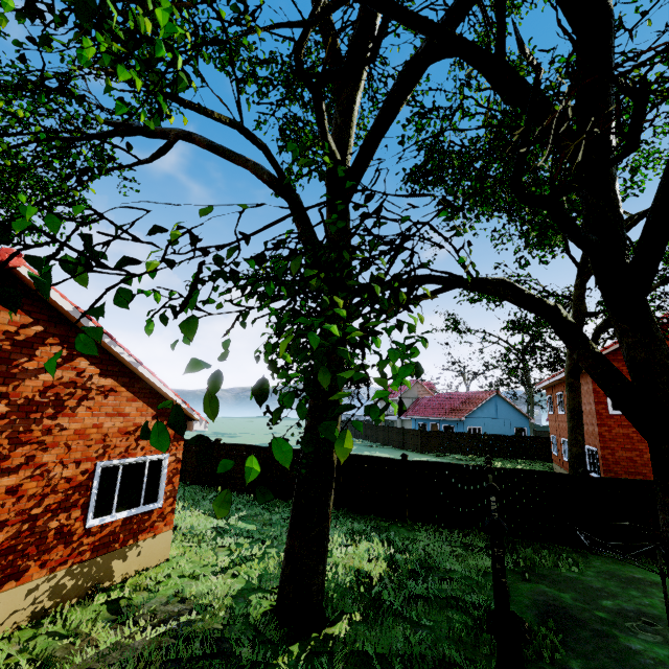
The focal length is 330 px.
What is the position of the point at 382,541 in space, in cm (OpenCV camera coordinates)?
(160, 696, 1122)

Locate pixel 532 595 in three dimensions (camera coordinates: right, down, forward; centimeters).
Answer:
(485, 638, 819)

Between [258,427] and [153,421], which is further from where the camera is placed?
[258,427]

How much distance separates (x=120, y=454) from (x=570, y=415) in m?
16.3

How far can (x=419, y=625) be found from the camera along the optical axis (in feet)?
22.9

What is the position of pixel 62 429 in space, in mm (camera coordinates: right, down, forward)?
(-5889, 2046, 7234)

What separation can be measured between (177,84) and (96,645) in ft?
29.8

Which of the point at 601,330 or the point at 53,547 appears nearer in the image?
the point at 53,547

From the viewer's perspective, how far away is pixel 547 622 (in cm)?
713

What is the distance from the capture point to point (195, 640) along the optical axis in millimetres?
6016

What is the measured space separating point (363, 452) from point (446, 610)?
92.7ft

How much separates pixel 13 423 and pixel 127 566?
458cm

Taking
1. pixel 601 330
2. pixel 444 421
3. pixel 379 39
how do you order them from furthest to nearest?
pixel 444 421 → pixel 601 330 → pixel 379 39

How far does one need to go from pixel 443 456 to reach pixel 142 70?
35.9 m

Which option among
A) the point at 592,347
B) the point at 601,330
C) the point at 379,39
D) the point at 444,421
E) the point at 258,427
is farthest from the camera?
the point at 258,427

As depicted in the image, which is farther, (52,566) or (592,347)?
(52,566)

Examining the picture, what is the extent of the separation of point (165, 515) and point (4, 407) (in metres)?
5.05

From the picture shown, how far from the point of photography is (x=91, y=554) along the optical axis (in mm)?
7625

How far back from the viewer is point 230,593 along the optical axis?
309 inches

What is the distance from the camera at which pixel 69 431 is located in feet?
24.1

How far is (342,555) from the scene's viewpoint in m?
9.94

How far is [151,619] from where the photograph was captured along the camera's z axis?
6.69 meters

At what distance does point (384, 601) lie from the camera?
729 cm
